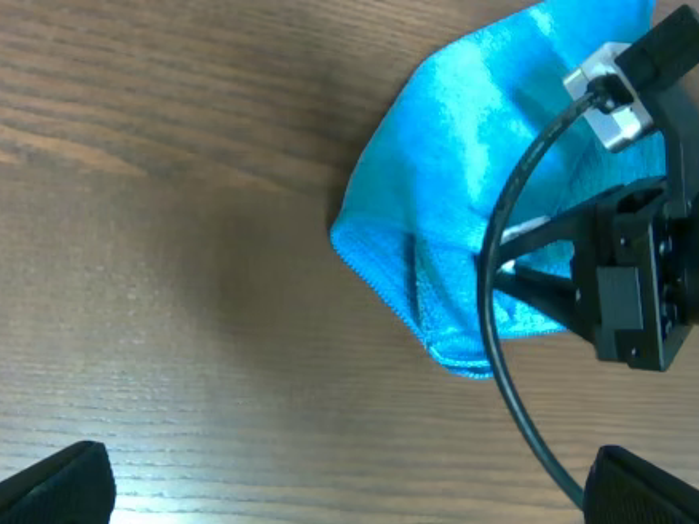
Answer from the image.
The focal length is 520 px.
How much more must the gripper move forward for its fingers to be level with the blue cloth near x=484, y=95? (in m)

0.268 metres

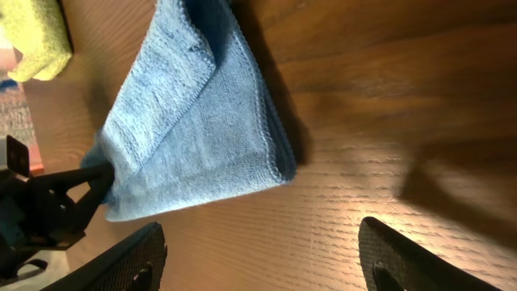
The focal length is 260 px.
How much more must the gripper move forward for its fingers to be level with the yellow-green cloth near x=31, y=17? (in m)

0.312 metres

